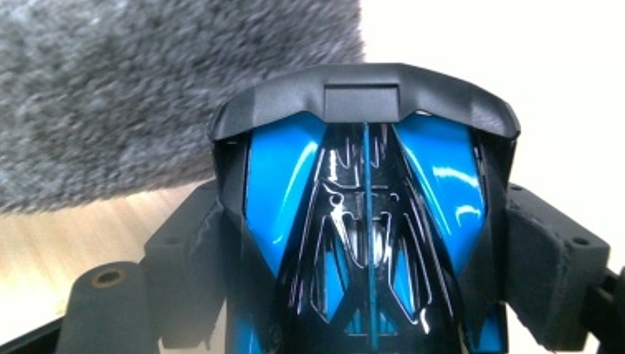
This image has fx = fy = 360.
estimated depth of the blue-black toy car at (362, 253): 74 mm
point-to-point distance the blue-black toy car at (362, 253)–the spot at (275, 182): 24 mm
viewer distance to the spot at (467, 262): 72 mm
